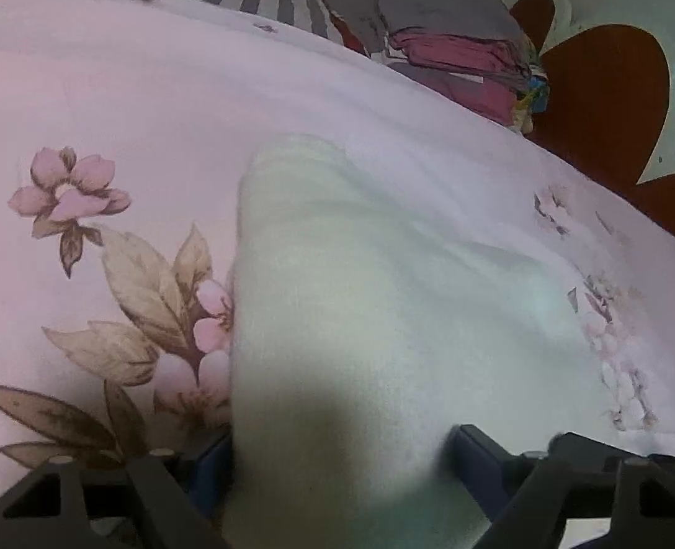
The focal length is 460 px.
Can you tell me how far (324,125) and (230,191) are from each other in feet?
0.324

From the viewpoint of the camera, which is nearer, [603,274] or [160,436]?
[160,436]

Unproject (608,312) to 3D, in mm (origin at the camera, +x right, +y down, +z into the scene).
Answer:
(228, 27, 341)

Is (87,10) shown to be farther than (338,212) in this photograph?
Yes

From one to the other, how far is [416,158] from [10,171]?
0.247 metres

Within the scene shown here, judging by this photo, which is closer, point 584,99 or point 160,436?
point 160,436

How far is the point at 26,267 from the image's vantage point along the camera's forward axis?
0.432 feet

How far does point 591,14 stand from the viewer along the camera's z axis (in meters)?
1.245

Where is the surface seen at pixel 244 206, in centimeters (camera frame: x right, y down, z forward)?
(-4.0, -3.0, 19.6)

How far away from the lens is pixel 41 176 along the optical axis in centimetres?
15.5

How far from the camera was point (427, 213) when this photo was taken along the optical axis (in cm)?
27.3

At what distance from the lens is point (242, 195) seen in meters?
0.202

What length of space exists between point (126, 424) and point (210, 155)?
133mm

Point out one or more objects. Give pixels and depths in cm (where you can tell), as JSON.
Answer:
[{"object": "pale folded cloth", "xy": [364, 326]}, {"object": "floral bedsheet", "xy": [55, 89], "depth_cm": 18.4}]

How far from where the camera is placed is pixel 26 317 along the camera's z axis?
0.403 ft

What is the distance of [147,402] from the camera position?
0.130 m

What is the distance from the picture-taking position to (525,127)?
127.1 centimetres

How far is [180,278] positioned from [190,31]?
20.7 centimetres
